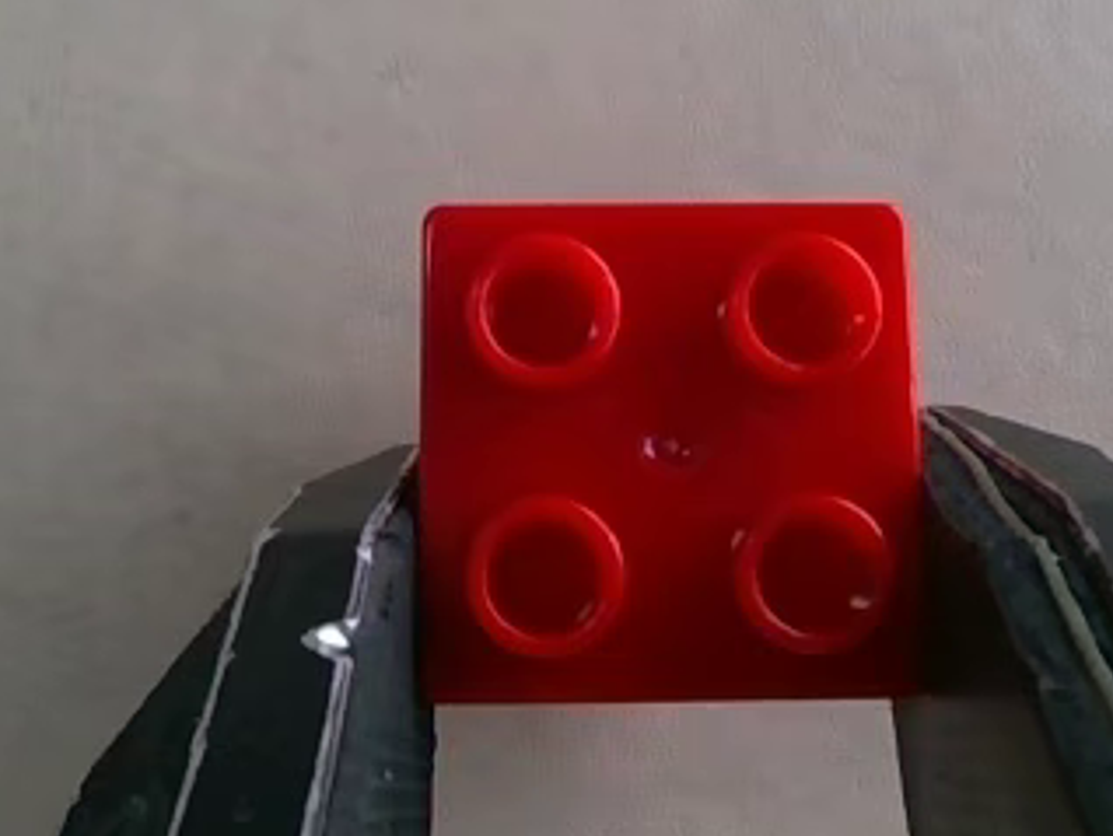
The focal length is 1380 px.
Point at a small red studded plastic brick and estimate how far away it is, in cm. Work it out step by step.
Position in the image: (663, 386)
Endpoints: (421, 452), (918, 452)
Span in pixels = 918 - 421 = 497 px
Real span ≈ 3.1 cm
Distance = focal length * real span / span in pixels = 1380 * 3.1 / 497 = 8.6 cm
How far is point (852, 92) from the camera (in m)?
0.145
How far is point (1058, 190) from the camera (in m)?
0.143
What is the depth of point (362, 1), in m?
0.144
